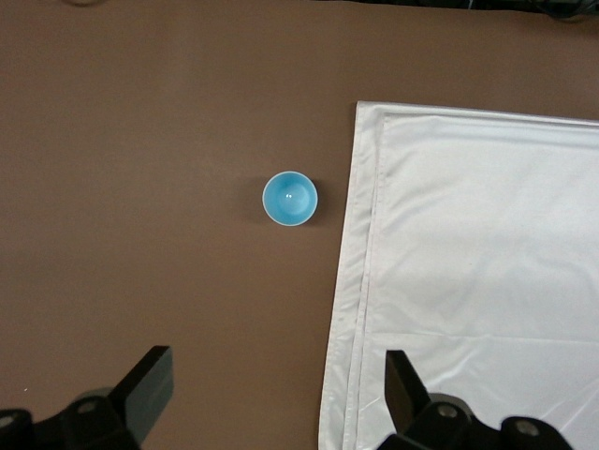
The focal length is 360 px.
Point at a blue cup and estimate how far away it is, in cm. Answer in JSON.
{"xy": [289, 199], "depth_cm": 59.2}
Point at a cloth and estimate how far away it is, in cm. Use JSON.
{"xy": [487, 262], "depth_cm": 58.6}
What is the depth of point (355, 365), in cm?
60.6
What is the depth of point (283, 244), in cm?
59.9
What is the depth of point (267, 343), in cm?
61.0
